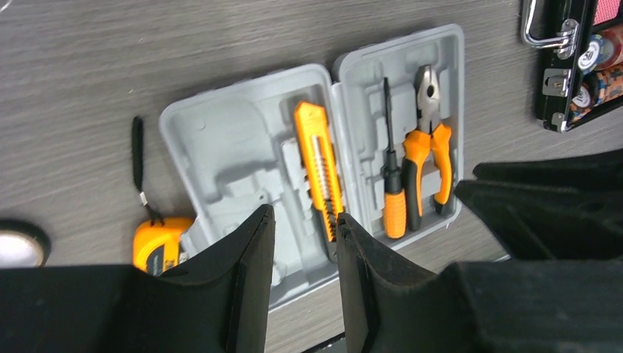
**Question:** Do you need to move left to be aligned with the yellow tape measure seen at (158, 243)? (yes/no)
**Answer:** Yes

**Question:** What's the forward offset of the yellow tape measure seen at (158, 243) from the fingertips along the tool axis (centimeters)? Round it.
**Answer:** To be level with the yellow tape measure seen at (158, 243), the gripper must still advance 3cm.

